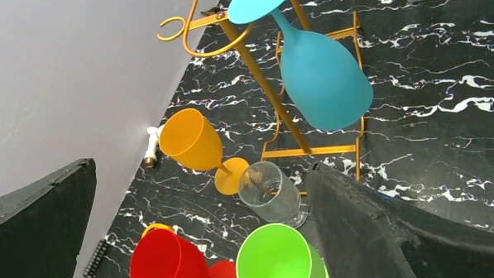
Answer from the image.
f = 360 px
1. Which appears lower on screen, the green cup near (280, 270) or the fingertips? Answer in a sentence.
The green cup near (280, 270) is lower in the camera image.
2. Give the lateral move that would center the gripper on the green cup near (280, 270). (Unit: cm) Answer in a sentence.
The left/right gap between the gripper fingers and the green cup near (280, 270) measures 9.1 centimetres to the right.
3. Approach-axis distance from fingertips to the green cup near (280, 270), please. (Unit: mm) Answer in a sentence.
Counting only the direction the gripper points, the green cup near (280, 270) is ahead of the jaw tips by 54 millimetres.
